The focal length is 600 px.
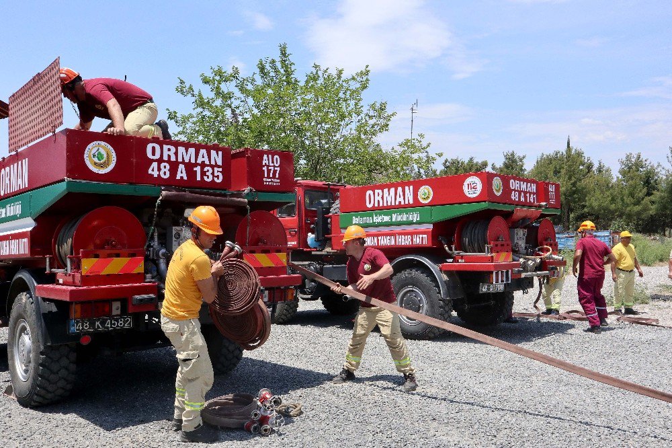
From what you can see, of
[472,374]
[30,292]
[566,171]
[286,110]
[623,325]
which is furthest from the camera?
[566,171]

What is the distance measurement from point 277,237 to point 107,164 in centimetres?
193

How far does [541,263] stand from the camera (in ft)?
34.7

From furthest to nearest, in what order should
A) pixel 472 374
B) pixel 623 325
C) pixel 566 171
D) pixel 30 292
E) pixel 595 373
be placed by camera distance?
pixel 566 171 → pixel 623 325 → pixel 472 374 → pixel 30 292 → pixel 595 373

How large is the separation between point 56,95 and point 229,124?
65.2 feet

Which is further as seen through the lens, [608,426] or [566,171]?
[566,171]

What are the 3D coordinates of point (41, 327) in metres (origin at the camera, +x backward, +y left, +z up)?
(-5.30, 2.61, -0.92)

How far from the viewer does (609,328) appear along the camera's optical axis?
10305 mm

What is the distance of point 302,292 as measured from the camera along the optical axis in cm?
1138

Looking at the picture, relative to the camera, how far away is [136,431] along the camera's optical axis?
490 cm

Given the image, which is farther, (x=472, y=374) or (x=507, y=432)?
(x=472, y=374)

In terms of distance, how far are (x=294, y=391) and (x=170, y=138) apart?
2.99 meters

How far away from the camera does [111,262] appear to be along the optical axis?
5.23 meters

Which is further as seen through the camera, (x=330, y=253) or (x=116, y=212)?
(x=330, y=253)

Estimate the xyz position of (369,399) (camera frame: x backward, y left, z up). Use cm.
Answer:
(-578, -32, -170)

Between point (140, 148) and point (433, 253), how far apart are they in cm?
562

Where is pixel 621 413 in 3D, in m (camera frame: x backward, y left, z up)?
(-5.32, -2.54, -1.68)

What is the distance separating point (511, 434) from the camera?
475 cm

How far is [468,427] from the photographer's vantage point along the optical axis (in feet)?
16.1

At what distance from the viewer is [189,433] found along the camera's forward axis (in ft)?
15.2

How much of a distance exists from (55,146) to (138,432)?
2.58 metres

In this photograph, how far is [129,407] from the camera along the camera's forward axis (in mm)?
5609

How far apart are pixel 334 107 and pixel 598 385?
59.1ft
